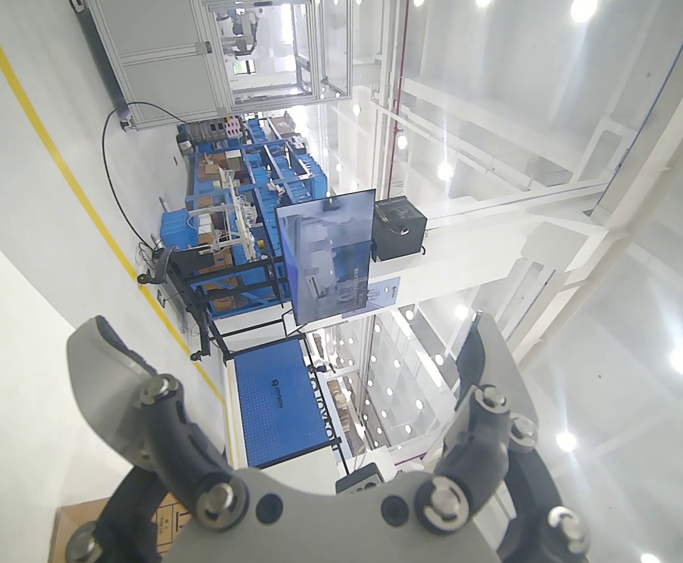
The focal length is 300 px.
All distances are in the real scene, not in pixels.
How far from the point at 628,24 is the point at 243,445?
22.113 feet

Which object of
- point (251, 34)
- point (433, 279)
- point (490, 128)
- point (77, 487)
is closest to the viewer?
point (77, 487)

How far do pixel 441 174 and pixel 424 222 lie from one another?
2085mm

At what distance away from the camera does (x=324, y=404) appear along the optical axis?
3375 mm

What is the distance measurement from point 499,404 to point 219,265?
2851 mm

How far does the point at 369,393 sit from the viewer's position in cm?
662.0

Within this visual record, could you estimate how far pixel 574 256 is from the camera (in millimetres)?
3989

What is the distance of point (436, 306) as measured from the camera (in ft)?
18.992

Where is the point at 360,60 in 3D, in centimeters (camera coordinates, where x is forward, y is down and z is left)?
(527.2, -387.2, -33.8)

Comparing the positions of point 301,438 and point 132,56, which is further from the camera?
point 301,438

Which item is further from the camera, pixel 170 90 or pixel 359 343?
pixel 359 343

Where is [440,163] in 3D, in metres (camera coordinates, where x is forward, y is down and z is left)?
(5.314, -2.082, -1.744)

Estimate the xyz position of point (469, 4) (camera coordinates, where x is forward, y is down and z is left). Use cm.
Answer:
(432.7, -407.7, -188.9)

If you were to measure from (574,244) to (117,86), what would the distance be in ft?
17.596

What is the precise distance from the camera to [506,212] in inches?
162.92

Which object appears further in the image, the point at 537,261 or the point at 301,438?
the point at 537,261

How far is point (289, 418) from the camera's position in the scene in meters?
3.226

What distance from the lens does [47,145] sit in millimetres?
1332

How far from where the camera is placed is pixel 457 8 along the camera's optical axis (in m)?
4.452

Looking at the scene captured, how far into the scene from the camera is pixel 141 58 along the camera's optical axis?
2.188 meters

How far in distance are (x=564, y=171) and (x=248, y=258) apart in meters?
4.730

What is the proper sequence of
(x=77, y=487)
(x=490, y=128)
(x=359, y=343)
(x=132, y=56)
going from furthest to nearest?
(x=359, y=343)
(x=490, y=128)
(x=132, y=56)
(x=77, y=487)

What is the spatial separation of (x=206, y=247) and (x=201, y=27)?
167.5 cm
